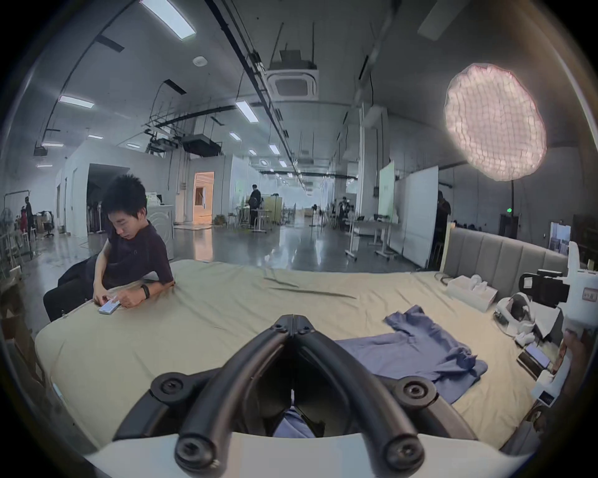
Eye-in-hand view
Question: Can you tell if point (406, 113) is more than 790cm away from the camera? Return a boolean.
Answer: false

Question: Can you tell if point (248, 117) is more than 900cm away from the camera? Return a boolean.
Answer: false

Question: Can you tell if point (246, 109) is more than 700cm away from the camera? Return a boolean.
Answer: false

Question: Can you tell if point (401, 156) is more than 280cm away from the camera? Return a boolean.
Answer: true

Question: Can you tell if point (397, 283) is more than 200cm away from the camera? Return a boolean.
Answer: false

